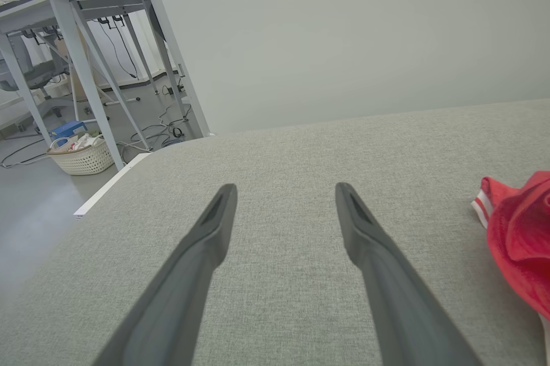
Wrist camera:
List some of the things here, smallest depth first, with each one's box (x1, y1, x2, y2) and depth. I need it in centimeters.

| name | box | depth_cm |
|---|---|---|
| white woven basket | [46, 135, 114, 175] | 123.3 |
| blue box | [49, 121, 87, 146] | 138.7 |

